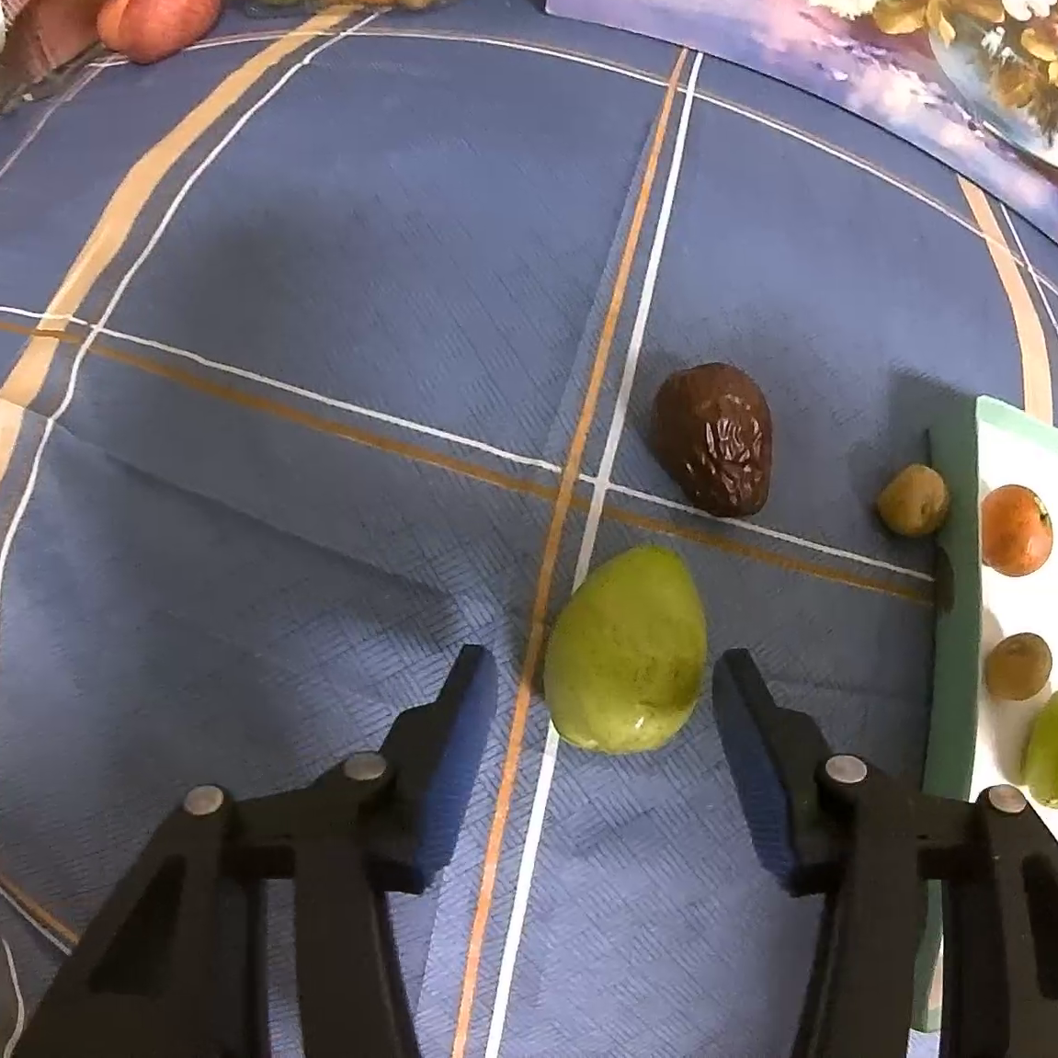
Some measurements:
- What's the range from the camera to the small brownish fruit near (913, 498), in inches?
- 6.5 inches
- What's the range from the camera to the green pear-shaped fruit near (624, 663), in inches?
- 4.7 inches
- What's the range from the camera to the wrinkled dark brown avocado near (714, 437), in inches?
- 5.8 inches
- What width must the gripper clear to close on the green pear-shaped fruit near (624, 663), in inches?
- 1.5 inches
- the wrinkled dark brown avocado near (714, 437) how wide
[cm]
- 3.5 centimeters
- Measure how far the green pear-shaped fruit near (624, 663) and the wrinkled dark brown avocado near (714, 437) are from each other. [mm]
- 65 millimeters
